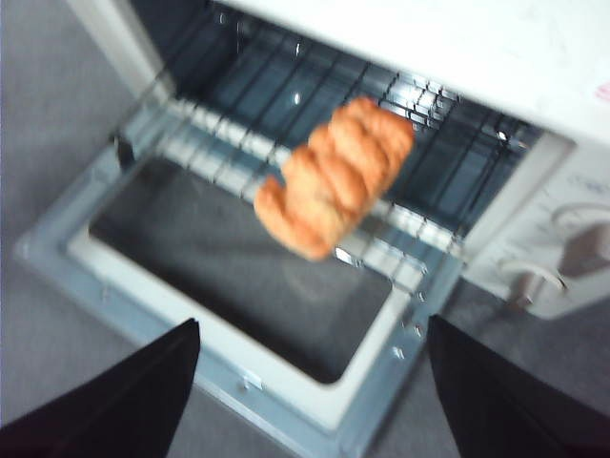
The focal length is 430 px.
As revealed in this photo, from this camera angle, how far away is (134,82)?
349 millimetres

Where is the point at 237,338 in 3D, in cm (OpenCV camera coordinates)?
(-5.2, 7.6, 29.7)

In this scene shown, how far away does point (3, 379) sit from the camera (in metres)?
0.331

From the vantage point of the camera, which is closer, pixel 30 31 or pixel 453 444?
pixel 453 444

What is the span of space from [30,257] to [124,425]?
324mm

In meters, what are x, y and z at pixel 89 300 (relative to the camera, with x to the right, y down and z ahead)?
(-0.169, 0.055, 0.326)

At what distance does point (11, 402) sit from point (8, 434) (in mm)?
325

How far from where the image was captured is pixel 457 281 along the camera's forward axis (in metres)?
0.341

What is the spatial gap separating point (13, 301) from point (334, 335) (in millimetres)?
265

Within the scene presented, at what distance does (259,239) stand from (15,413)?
22.3 centimetres

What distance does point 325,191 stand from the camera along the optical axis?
0.241 metres

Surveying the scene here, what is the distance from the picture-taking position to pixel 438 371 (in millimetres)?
111

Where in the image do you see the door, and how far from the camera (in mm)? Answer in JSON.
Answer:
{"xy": [287, 381], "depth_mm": 284}

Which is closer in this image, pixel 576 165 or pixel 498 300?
pixel 576 165

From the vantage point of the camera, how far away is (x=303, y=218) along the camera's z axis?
9.46 inches

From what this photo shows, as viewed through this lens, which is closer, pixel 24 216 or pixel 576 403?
pixel 576 403

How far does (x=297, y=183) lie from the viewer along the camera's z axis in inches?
9.70

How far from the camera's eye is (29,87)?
44.2cm
